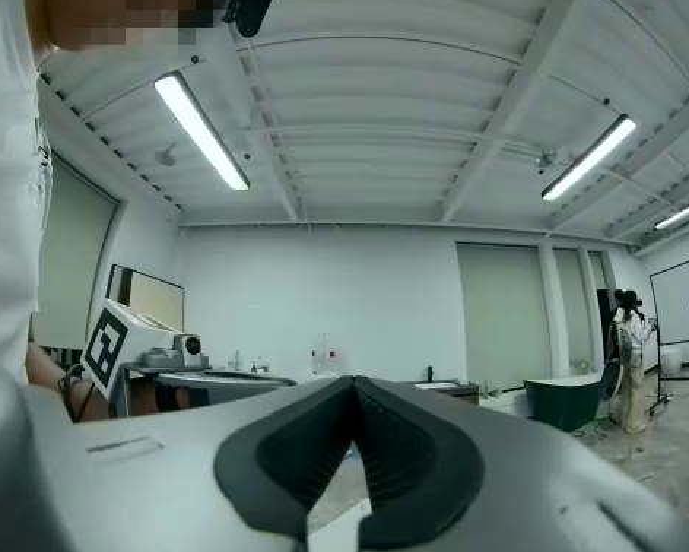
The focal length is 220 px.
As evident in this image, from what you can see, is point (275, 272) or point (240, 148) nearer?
point (240, 148)

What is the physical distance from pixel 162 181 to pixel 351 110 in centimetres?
259.1

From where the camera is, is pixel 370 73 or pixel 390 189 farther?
pixel 390 189

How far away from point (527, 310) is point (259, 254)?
162.70 inches

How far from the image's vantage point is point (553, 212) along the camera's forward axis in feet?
8.145

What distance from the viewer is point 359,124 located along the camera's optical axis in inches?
64.37

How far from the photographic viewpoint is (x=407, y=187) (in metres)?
2.458

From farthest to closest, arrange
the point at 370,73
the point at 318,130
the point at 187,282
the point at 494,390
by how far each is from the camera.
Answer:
the point at 187,282, the point at 494,390, the point at 318,130, the point at 370,73

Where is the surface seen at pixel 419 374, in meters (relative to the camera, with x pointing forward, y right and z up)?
(2.484, 0.905, -1.216)

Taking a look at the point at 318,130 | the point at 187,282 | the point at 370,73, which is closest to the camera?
the point at 370,73

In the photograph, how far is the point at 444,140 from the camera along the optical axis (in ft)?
5.624

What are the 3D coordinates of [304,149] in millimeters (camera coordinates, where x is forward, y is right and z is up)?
(1965, -405, 1226)

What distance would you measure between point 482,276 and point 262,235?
332.4 cm

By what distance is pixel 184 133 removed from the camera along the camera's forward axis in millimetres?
1661

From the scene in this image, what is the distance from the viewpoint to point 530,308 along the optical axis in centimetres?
276.9

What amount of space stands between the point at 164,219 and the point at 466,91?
4.027m

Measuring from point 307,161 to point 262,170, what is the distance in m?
0.553

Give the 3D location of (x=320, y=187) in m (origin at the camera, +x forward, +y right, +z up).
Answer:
(2.558, -0.301, 1.067)

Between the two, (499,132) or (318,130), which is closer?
(499,132)

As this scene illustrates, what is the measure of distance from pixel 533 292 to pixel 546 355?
3.383 feet

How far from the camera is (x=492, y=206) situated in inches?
102.48

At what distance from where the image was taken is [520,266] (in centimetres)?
294.9

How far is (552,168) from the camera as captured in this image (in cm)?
170.6
